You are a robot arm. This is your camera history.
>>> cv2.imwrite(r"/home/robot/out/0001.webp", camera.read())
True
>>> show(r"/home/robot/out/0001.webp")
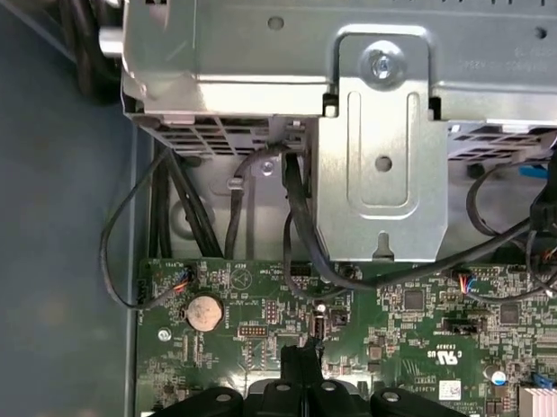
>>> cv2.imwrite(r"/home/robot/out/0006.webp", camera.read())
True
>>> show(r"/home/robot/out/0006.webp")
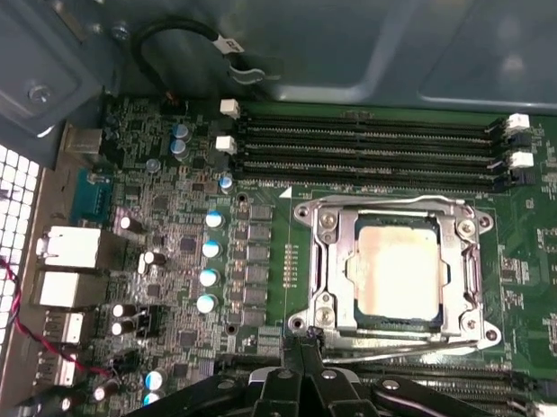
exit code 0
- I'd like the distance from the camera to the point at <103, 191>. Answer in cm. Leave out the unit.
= 19
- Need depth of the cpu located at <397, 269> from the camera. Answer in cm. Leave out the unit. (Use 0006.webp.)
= 17
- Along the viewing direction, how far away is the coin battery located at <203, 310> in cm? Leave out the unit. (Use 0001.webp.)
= 20
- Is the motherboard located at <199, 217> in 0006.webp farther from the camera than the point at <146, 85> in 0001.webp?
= yes
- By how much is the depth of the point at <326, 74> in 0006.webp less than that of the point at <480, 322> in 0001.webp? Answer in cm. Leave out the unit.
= 3
